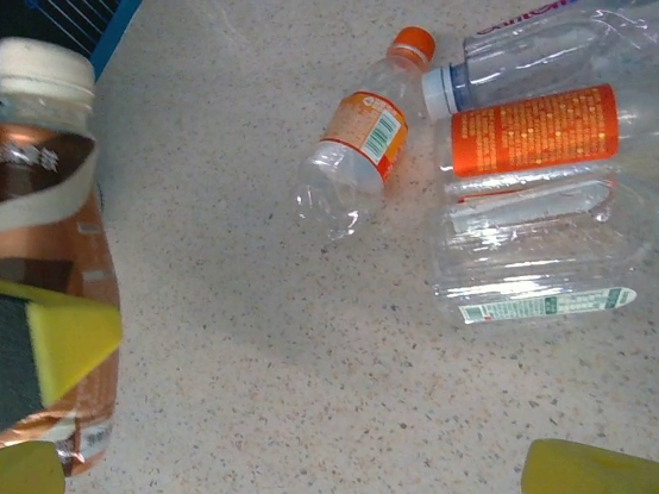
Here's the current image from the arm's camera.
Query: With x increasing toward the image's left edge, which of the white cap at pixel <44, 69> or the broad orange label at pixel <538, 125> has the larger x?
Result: the white cap
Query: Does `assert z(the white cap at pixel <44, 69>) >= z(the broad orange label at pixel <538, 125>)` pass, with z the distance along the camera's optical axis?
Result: no
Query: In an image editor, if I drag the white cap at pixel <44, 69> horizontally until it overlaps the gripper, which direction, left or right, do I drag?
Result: right
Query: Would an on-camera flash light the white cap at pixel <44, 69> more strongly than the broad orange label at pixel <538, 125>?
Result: yes
